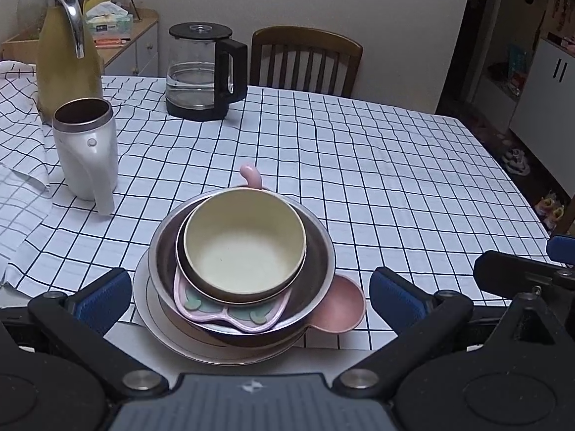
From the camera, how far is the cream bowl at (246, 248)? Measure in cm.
Roughly 36.6 centimetres.
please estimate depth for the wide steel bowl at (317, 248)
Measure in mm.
Roughly 370 millimetres.
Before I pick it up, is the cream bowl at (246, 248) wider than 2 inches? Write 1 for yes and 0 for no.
1
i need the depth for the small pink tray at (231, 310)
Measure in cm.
Roughly 30.7 centimetres.
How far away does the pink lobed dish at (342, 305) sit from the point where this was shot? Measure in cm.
Roughly 35.8 centimetres.
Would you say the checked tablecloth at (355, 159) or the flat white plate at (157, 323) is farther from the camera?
The checked tablecloth.
